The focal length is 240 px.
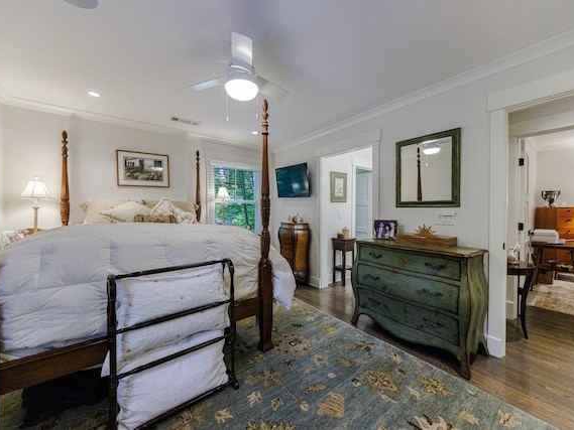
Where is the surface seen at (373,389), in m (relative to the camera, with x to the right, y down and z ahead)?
(0.61, 1.22, 1.64)

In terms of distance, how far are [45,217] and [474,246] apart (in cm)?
485

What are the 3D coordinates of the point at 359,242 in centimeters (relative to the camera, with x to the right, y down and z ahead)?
(82, 31, 264)

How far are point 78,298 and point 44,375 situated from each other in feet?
1.33

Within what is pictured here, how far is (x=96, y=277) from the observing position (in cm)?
137

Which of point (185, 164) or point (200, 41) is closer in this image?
point (200, 41)

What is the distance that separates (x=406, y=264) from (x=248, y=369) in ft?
5.33

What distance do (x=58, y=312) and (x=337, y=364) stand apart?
186 cm

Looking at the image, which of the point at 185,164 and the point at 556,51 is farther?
the point at 185,164

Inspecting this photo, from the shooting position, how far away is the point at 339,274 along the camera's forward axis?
14.2 feet

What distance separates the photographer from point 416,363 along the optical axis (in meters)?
1.90

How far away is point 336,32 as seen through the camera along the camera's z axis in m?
1.68

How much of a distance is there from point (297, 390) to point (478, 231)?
6.77 ft

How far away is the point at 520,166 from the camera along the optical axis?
2836mm

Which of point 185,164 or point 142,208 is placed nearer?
point 142,208

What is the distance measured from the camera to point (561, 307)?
289 centimetres

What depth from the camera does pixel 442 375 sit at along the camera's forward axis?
1.75 metres

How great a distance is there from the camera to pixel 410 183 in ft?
8.75

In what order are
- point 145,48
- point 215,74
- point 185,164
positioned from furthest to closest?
point 185,164, point 215,74, point 145,48

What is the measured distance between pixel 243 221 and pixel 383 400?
3.83 metres

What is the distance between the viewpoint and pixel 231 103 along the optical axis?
2.92 meters

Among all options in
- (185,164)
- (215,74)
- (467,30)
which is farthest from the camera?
(185,164)

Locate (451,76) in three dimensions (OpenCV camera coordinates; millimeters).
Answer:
(1551, -1306, 2184)
